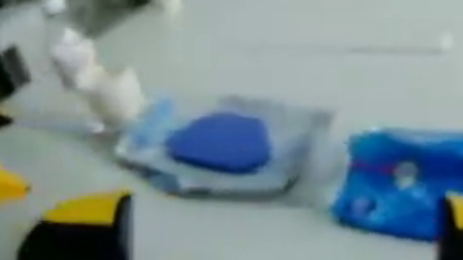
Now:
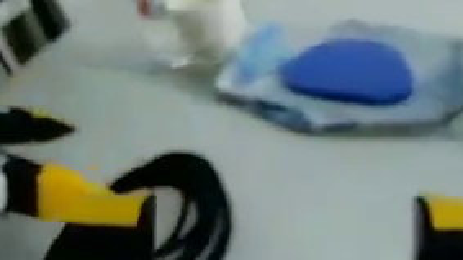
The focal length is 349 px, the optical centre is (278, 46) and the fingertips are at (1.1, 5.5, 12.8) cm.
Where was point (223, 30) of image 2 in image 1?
[121, 104]
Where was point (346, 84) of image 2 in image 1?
[212, 154]
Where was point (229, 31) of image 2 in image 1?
[128, 105]
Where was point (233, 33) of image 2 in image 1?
[131, 107]
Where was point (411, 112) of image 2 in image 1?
[259, 180]
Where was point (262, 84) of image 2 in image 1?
[151, 151]
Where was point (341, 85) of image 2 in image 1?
[208, 155]
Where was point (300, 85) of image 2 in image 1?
[177, 154]
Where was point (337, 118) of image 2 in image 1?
[199, 184]
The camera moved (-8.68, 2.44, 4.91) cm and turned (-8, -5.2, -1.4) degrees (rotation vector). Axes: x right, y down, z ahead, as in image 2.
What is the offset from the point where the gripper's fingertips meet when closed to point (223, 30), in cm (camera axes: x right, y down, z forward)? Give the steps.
Same point in image 1: (121, 104)
Lens distortion: too large to triangulate
Depth by eye ≈ 30.9 cm
Right of the camera = (x − centre x) × depth ÷ focal length = (223 − 278) × 30.9 ÷ 349 = -4.9 cm
Down from the camera = (y − centre y) × depth ÷ focal length = (30 − 46) × 30.9 ÷ 349 = -1.4 cm
From the fingertips = (right, down, depth) − fingertips = (-4.9, -1.4, 30.9) − (1.1, 5.5, 12.8) = (-6.0, -6.9, 18.1) cm
Would closing now pinch that exact spot? no
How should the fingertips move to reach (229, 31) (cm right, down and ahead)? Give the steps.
Same point in image 1: (128, 105)
Lens distortion: too large to triangulate
Depth by eye ≈ 31.5 cm
Right of the camera = (x − centre x) × depth ÷ focal length = (229 − 278) × 31.5 ÷ 349 = -4.4 cm
Down from the camera = (y − centre y) × depth ÷ focal length = (31 − 46) × 31.5 ÷ 349 = -1.4 cm
From the fingertips = (right, down, depth) − fingertips = (-4.4, -1.4, 31.5) − (1.1, 5.5, 12.8) = (-5.5, -6.9, 18.7) cm
Would closing now pinch that exact spot? no
